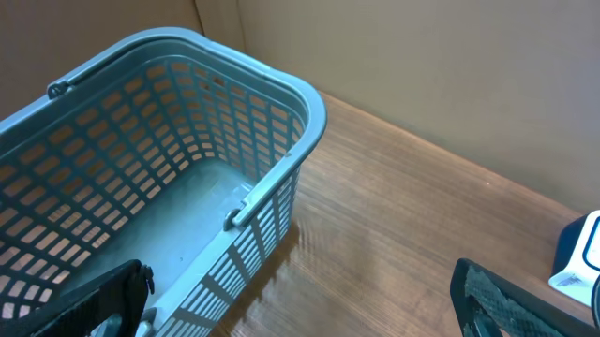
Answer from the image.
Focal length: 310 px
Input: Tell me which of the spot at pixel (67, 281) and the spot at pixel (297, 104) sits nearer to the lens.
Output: The spot at pixel (297, 104)
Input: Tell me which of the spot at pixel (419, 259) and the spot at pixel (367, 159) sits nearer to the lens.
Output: The spot at pixel (419, 259)
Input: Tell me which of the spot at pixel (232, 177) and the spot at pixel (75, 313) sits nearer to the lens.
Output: The spot at pixel (75, 313)
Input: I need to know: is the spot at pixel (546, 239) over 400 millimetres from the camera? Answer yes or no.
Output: Yes
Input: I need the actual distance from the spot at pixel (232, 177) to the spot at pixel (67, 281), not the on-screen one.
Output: About 298 millimetres
